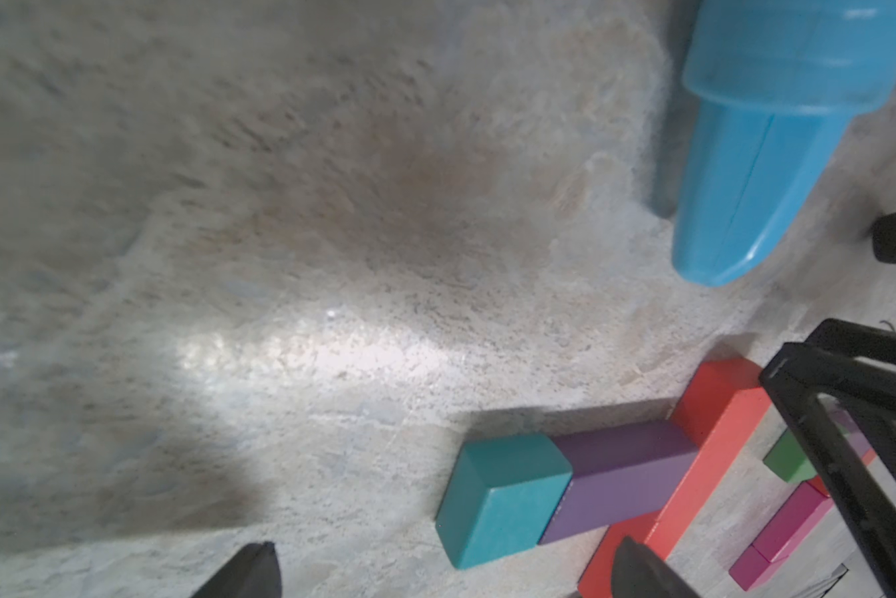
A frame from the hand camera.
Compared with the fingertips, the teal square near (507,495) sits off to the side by 0.014m to the right.
